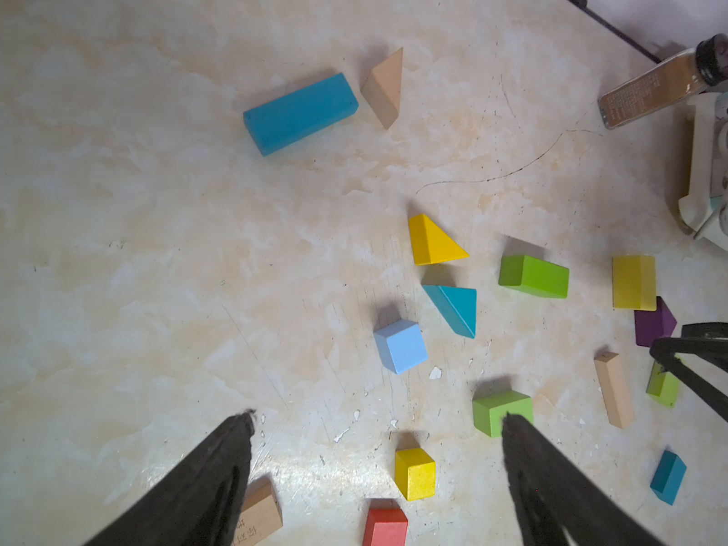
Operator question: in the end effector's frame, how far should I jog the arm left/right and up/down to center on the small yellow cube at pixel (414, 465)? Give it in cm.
Right 4 cm and down 16 cm
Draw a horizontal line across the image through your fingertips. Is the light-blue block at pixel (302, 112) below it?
No
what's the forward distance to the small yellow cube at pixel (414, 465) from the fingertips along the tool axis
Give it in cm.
Approx. 9 cm
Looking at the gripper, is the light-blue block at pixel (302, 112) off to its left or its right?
Left
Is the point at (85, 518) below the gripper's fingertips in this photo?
Yes
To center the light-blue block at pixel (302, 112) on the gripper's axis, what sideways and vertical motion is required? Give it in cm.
Left 5 cm and up 8 cm
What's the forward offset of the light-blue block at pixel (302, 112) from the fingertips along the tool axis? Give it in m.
Approx. 0.20 m
